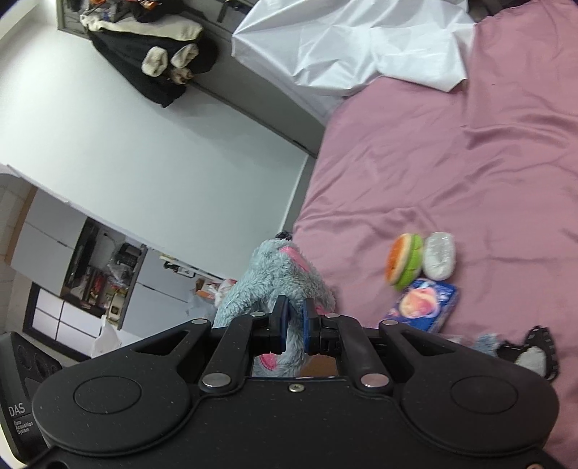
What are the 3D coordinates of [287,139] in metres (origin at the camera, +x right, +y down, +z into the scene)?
(-0.056, -0.607, 1.605)

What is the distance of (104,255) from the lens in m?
2.266

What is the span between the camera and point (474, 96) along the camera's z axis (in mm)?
246

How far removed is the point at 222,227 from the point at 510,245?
1.322 meters

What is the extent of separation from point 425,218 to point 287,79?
0.594 metres

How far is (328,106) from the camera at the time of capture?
2.444 feet

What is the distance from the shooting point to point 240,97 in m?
1.345

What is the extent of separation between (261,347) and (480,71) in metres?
0.396

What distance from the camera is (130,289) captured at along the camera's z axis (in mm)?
2027

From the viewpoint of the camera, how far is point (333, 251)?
395 mm

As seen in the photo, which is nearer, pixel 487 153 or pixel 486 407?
pixel 486 407

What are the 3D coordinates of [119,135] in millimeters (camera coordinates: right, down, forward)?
(-886, -513, 1076)

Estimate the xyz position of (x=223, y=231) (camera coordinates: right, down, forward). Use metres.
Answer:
(-0.375, -0.033, 1.371)

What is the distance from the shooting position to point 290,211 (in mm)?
1570

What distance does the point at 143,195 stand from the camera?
3.795 feet

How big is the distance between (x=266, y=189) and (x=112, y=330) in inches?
42.54

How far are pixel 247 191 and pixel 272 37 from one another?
0.945 m

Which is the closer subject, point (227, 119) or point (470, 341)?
point (470, 341)

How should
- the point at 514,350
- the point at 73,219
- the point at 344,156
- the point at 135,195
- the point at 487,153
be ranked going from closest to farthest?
the point at 514,350
the point at 487,153
the point at 344,156
the point at 135,195
the point at 73,219

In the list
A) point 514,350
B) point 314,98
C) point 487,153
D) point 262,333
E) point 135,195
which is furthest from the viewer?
point 135,195

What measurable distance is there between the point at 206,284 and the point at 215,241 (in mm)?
540

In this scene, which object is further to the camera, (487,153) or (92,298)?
(92,298)

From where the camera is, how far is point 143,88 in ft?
3.384
